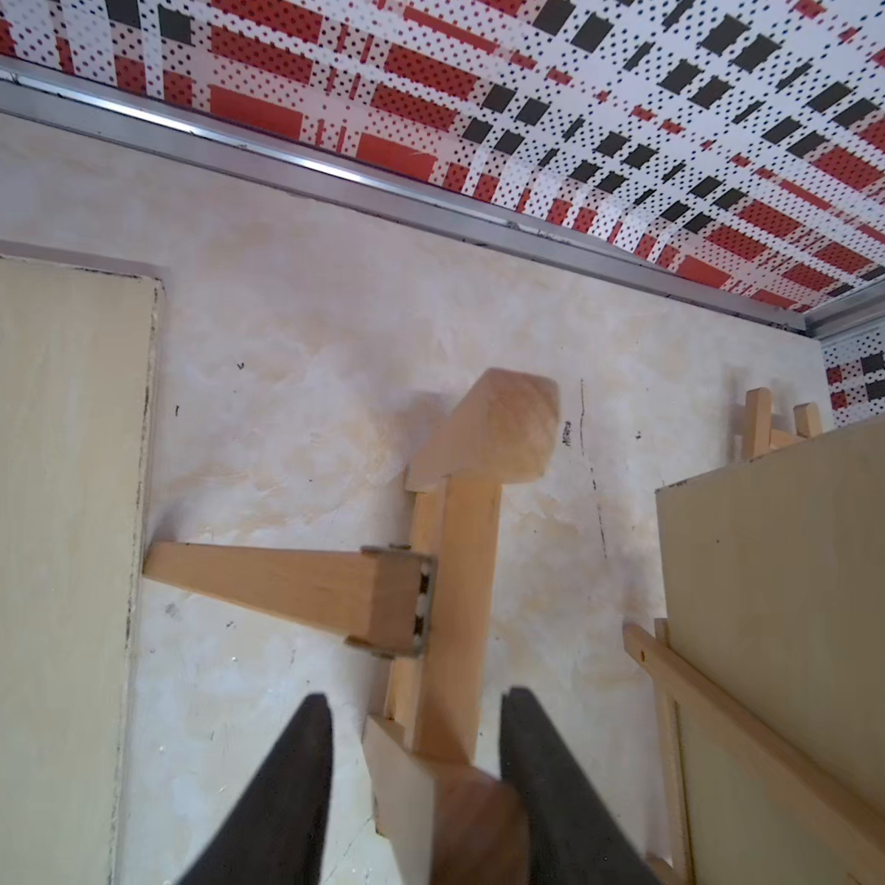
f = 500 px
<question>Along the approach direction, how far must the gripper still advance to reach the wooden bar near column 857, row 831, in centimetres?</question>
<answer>3.5</answer>
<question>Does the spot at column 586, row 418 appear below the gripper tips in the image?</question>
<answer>no</answer>
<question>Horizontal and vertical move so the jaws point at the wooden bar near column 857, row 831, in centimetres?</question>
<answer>right by 15.6, down by 10.7</answer>
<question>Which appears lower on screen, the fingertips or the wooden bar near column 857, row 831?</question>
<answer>the wooden bar near column 857, row 831</answer>
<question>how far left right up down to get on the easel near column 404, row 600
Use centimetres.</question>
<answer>left by 0.2, up by 0.6</answer>
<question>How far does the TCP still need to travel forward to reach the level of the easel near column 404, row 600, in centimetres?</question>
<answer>2.3</answer>
